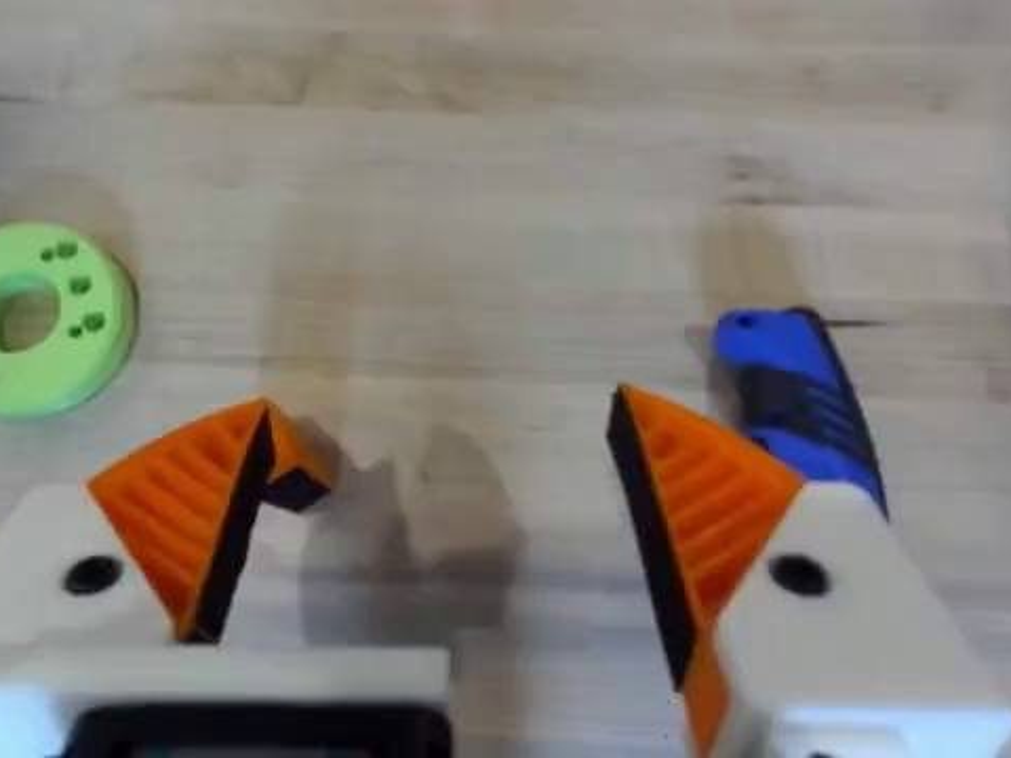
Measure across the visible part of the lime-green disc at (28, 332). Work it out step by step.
Physical size: about 8.7 cm
Edge pixels: (28, 224), (28, 415)
Size in pixels = 415 - 224 = 191 px
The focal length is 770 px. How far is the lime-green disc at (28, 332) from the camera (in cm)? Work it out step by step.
Distance = focal length * physical size / size in pixels = 770 * 8.7 / 191 = 35.1 cm
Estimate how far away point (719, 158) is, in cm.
37.1
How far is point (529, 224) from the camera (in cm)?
36.3
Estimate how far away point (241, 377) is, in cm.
34.4
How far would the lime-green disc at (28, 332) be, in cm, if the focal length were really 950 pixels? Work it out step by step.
Distance = focal length * physical size / size in pixels = 950 * 8.7 / 191 = 43.3 cm
